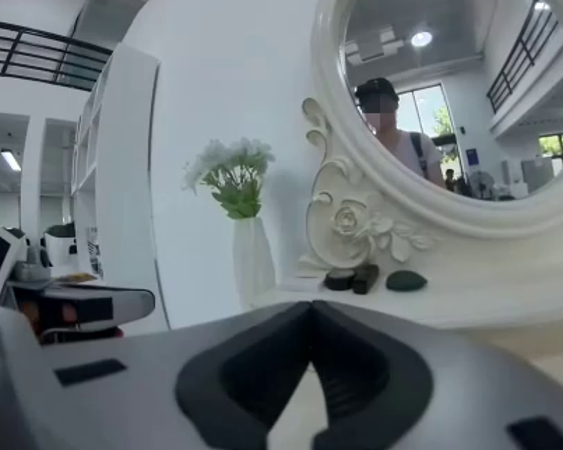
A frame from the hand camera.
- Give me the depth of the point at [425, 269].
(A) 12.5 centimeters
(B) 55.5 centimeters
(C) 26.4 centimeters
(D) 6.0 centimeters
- (C) 26.4 centimeters
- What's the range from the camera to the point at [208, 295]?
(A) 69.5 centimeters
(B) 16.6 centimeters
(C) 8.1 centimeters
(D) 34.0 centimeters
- (A) 69.5 centimeters
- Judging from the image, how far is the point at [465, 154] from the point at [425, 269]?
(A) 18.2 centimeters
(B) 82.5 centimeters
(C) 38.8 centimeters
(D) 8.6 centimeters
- (A) 18.2 centimeters
